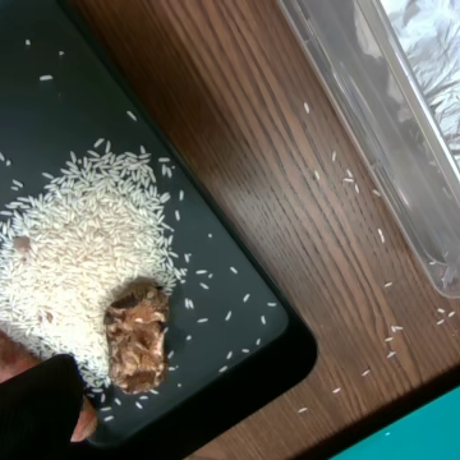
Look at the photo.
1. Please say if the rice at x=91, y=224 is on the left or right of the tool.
left
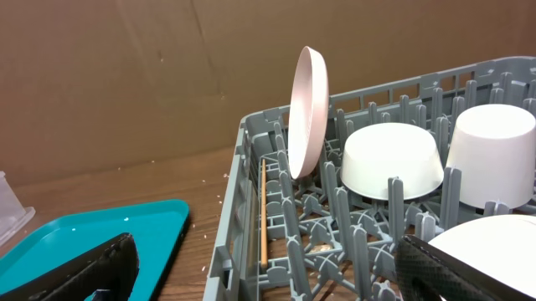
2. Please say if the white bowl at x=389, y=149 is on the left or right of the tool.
right
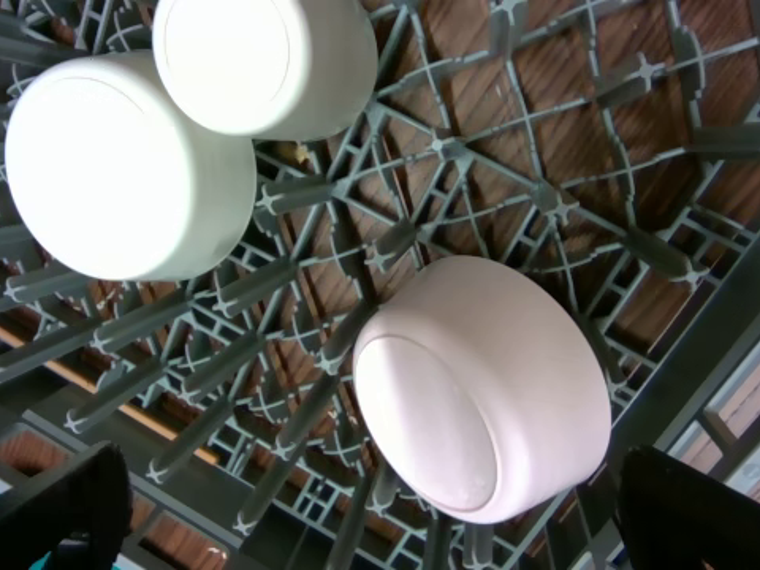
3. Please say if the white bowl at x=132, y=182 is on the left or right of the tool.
left
